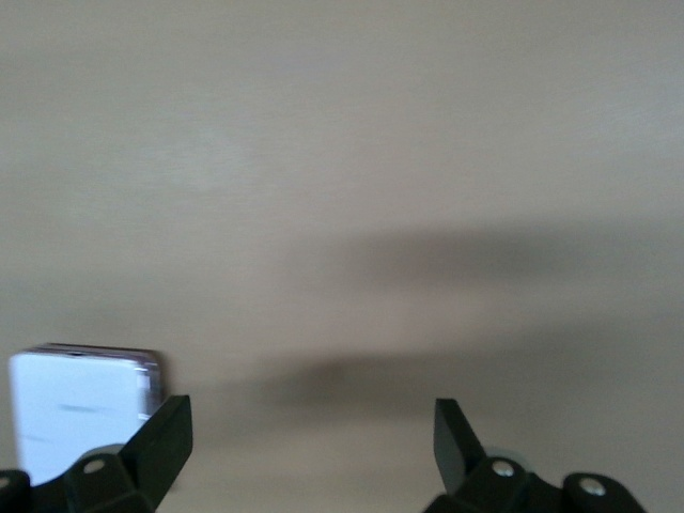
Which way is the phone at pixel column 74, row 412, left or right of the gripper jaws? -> Easy: left.
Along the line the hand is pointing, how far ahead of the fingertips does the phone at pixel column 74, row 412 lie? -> The phone at pixel column 74, row 412 is 5.2 cm ahead.
